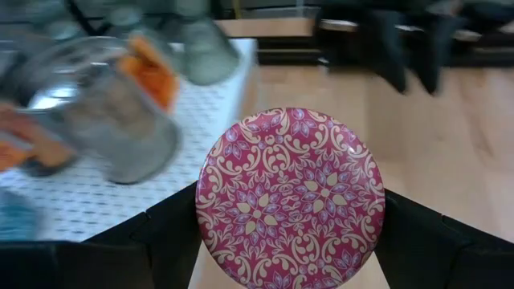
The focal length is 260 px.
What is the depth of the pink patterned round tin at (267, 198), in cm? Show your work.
Physical size ≈ 6.0 cm
Edge pixels: (196, 198), (384, 198)
Size in the image = 384 − 196 = 188 px
Distance from the camera = focal length × physical size ÷ size in the image = 260 × 6.0 ÷ 188 = 8.3 cm
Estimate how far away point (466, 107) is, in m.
0.400
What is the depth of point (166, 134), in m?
0.219
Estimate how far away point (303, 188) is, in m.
0.084
